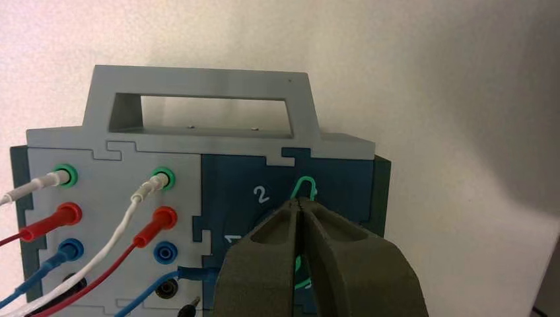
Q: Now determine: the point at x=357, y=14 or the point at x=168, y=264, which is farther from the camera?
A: point at x=357, y=14
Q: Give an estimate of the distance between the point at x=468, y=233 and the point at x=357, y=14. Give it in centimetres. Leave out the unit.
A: 22.0
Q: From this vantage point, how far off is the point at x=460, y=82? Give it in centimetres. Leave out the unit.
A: 24.0
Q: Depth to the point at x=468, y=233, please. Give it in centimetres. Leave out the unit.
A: 26.3
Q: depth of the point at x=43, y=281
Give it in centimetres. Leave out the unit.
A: 17.3
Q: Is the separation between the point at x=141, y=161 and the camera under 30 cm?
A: yes
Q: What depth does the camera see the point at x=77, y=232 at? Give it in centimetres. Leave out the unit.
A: 16.9
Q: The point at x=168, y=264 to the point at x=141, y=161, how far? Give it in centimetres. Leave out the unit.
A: 6.4
